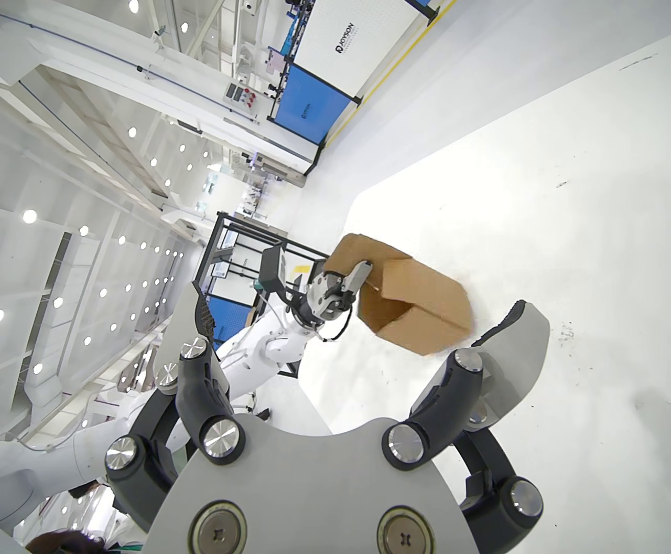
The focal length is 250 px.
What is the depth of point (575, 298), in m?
0.213
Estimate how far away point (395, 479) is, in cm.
5.4
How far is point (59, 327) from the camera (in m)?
4.062
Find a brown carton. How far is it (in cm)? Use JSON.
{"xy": [422, 314], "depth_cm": 29.3}
